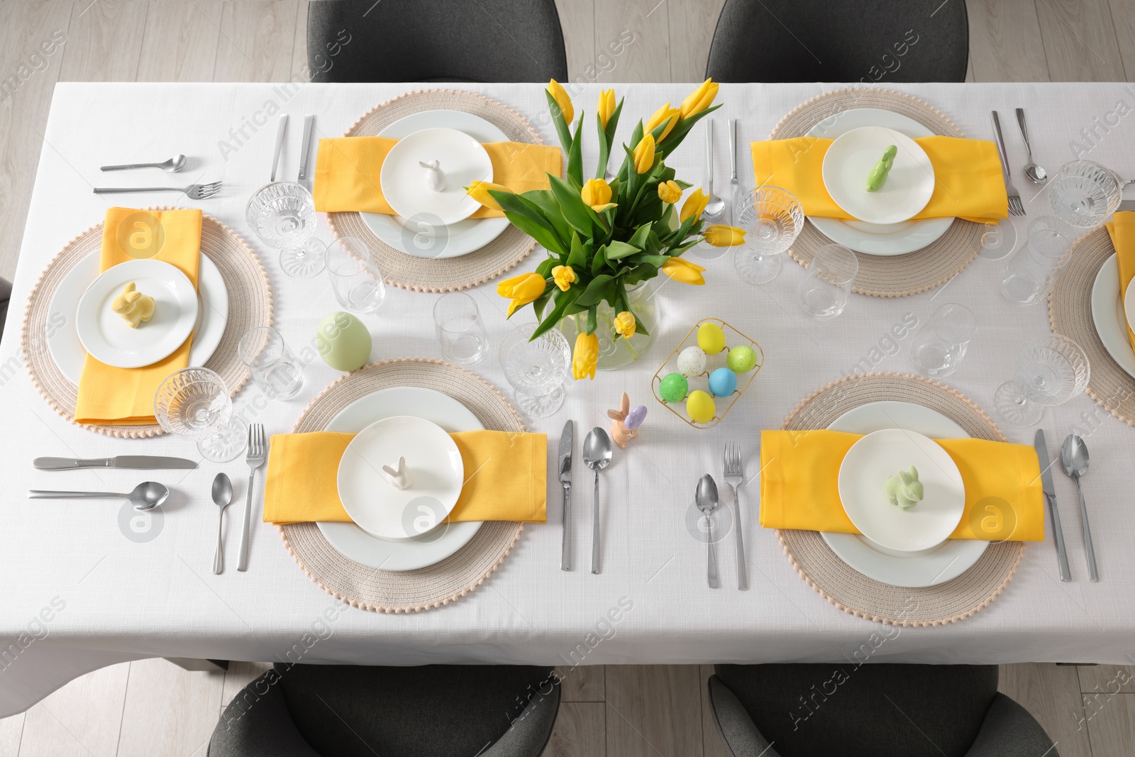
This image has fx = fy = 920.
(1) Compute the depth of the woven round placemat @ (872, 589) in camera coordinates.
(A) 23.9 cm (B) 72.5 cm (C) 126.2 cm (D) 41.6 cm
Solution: C
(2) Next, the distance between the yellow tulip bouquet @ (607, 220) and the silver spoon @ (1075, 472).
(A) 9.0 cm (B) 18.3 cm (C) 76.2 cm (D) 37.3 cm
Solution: C
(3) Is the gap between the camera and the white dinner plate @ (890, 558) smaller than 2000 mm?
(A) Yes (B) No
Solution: A
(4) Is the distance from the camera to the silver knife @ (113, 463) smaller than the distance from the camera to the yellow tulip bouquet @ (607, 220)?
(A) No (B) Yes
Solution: A
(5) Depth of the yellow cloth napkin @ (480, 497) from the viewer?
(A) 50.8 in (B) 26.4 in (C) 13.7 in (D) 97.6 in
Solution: A
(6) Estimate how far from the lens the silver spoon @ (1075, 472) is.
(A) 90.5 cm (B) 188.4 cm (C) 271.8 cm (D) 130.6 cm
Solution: D
